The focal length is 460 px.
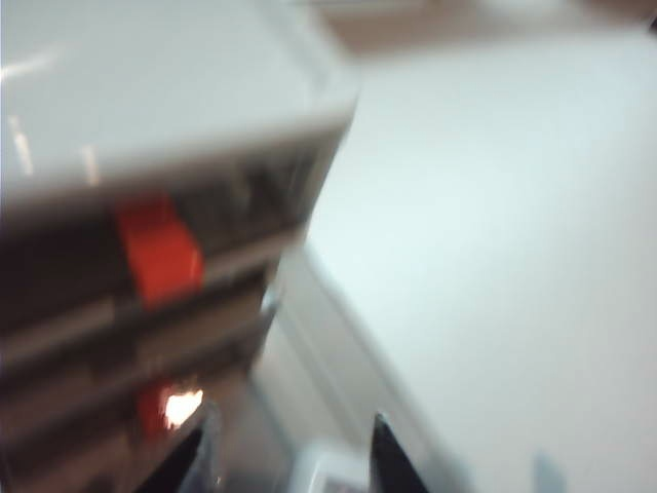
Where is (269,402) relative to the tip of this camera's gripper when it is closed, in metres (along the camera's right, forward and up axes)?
(-0.025, 0.140, -0.040)

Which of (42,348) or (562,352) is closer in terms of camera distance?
(42,348)

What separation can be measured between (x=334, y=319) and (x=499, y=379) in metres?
0.11

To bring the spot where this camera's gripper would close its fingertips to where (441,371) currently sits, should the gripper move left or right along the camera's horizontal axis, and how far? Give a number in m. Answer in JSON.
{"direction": "right", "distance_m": 0.071}

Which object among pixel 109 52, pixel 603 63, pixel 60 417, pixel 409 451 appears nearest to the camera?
pixel 109 52

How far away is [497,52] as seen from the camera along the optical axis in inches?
21.52

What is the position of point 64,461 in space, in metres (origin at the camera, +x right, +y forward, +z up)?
(-0.114, 0.196, -0.090)

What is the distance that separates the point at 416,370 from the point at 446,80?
322 mm

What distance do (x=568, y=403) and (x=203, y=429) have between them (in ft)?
0.87

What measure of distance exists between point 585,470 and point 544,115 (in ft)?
1.17

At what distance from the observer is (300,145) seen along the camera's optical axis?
127 millimetres

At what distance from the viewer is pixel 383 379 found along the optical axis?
0.26 metres

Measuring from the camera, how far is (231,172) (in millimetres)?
121

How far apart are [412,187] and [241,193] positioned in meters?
0.25

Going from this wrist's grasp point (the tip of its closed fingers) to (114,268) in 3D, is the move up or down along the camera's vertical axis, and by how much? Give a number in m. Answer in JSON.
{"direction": "up", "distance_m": 0.032}

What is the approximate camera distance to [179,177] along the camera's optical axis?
110mm

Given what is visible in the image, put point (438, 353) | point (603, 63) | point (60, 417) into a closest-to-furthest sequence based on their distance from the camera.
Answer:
point (60, 417) → point (438, 353) → point (603, 63)

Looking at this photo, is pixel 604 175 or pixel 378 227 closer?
pixel 378 227

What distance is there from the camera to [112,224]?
0.382 ft

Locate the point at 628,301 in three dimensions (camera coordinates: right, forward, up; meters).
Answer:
(0.223, 0.359, -0.041)

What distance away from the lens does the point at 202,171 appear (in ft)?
0.37

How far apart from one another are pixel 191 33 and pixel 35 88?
0.04m

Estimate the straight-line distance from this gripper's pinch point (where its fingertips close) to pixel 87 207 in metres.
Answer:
0.07

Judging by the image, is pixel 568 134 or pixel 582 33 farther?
pixel 582 33

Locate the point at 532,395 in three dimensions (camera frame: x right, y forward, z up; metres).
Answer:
(0.118, 0.283, -0.090)

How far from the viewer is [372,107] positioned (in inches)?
16.14

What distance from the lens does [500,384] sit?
28.1cm
